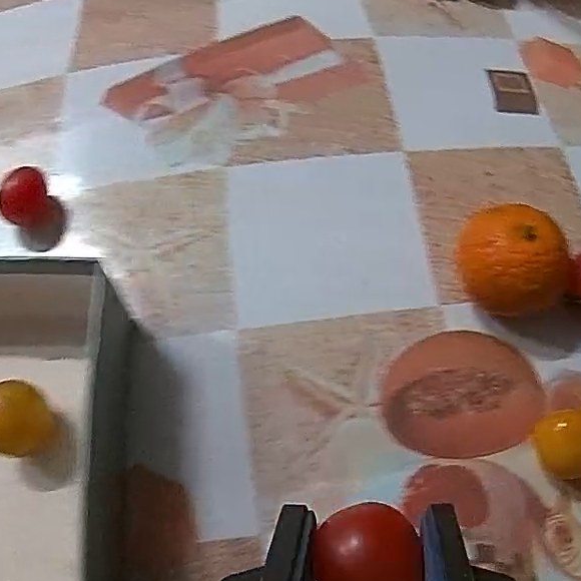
1. If the photo were rotated 180 degrees, which side of the orange @ (x=510, y=246) would the red tomato @ (x=365, y=549) be on, right or left? Format: JSON
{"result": "right"}
2. If the arm picks up objects in order from the left of the image to the right, which does it grab first, the orange @ (x=510, y=246) or the red tomato @ (x=365, y=549)? Format: JSON
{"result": "the red tomato"}
3. Suppose the orange @ (x=510, y=246) and the red tomato @ (x=365, y=549) traded spots. Would the orange @ (x=510, y=246) then be nearer the camera than the red tomato @ (x=365, y=549)? Format: JSON
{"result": "yes"}
